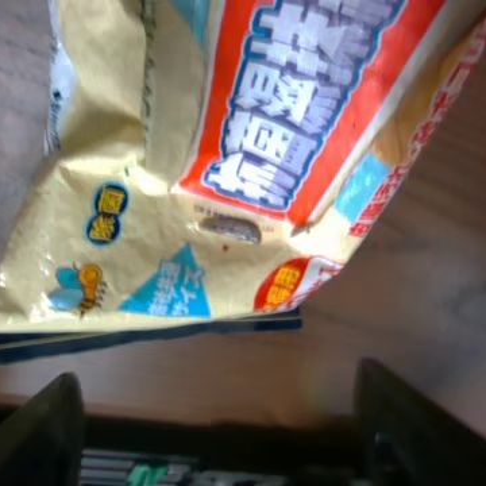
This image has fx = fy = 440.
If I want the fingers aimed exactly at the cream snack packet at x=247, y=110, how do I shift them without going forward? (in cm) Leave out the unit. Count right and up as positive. 1.0, 5.5
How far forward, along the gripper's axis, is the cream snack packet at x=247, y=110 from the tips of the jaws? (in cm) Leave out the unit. 4.3
